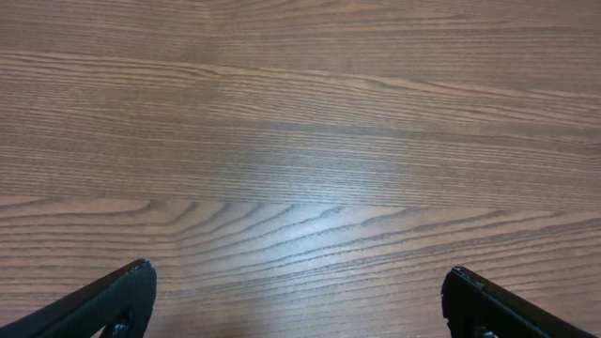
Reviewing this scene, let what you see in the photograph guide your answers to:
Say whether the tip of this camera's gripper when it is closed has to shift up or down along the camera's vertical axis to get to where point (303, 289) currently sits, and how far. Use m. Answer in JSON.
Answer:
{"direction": "down", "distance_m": 0.075}

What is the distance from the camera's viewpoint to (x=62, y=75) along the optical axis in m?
0.320

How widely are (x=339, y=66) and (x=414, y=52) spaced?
0.350 ft

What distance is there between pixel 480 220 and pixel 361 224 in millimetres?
132

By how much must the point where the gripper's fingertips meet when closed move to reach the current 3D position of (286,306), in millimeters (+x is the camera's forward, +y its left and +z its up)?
(175, 12, -88)

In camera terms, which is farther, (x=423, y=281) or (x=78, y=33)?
(x=78, y=33)

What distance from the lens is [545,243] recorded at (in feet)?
1.058

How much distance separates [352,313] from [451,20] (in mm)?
405

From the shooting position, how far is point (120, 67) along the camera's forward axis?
33.2cm

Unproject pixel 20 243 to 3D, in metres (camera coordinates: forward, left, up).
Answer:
(0.260, 0.243, -0.064)

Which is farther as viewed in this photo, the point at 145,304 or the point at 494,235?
the point at 494,235

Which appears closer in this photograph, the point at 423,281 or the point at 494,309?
the point at 494,309

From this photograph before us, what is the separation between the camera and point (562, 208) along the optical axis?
1.114 ft

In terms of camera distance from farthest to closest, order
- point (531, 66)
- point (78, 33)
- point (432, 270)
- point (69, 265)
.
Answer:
point (531, 66), point (78, 33), point (432, 270), point (69, 265)

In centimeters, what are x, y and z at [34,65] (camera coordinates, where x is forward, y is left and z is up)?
(32.0, 28.4, 11.1)

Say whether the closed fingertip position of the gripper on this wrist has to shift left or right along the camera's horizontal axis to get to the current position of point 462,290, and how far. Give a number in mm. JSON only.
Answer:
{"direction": "right", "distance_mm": 46}

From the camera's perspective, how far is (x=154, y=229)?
278 mm

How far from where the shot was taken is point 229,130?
0.321 m

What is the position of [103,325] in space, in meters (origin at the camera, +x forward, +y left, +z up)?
(0.072, 0.047, -0.037)

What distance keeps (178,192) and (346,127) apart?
18.8 cm

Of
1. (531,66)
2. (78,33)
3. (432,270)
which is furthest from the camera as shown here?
(531,66)

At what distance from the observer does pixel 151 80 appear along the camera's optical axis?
331mm

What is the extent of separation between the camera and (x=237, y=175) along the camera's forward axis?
30.6cm

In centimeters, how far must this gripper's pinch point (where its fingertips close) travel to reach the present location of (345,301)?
20.6

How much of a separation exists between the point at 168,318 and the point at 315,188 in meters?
0.175

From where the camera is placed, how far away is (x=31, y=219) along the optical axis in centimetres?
26.8

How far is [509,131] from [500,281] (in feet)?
0.588
